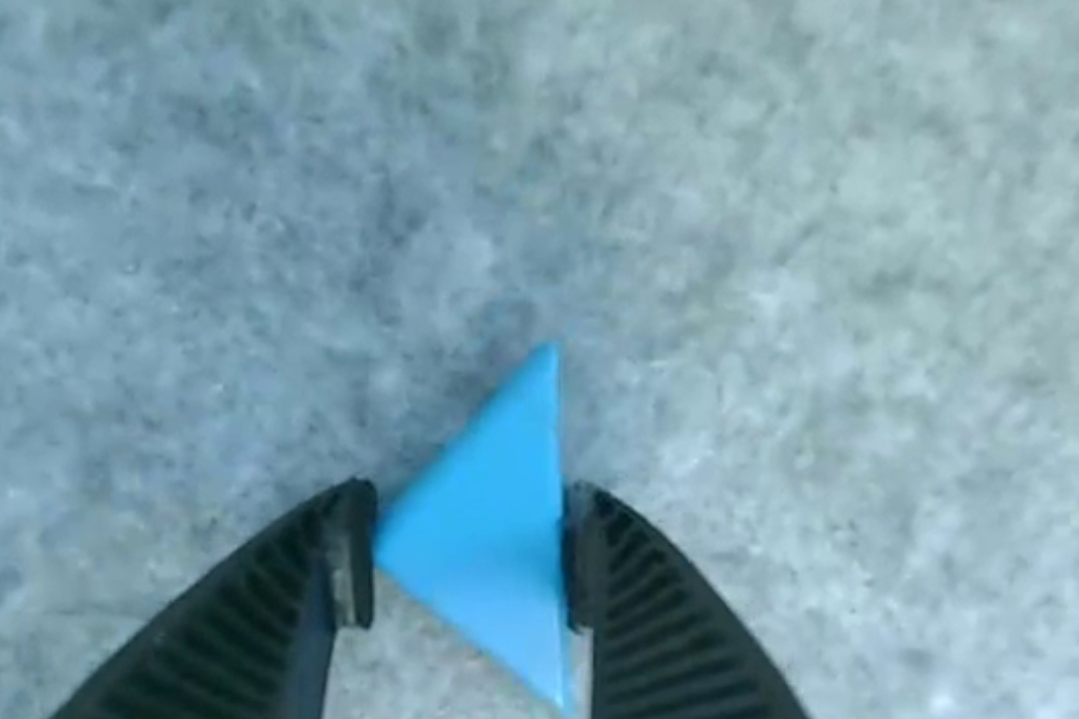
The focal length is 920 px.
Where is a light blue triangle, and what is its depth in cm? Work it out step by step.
Position in the image: (496, 468)
Endpoints: (378, 534), (562, 527)
Span in the image = sqrt((562 - 378)^2 + (534 - 527)^2) = 184 px
Real span ≈ 2.5 cm
Distance from the camera = focal length * real span / span in the image = 920 * 2.5 / 184 = 12.5 cm
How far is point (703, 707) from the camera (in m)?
0.089
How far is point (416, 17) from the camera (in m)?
0.121
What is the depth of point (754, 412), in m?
0.133
